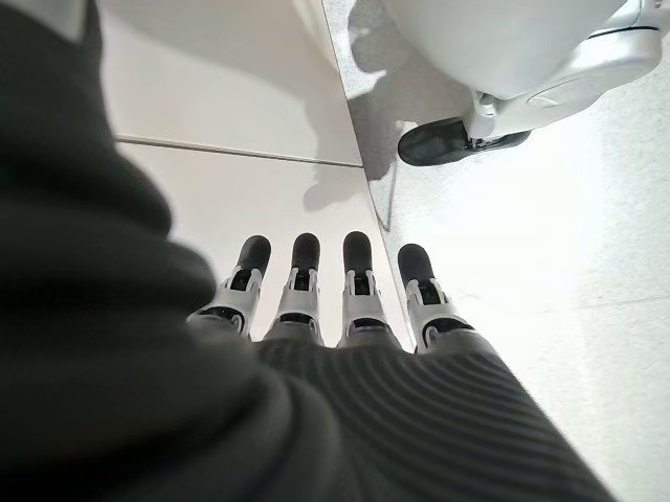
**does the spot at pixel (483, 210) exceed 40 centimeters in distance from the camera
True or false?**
True.

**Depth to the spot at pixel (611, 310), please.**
The camera is 42.7 centimeters from the spot at pixel (611, 310).

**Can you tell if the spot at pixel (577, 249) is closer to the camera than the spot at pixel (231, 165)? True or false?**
False.

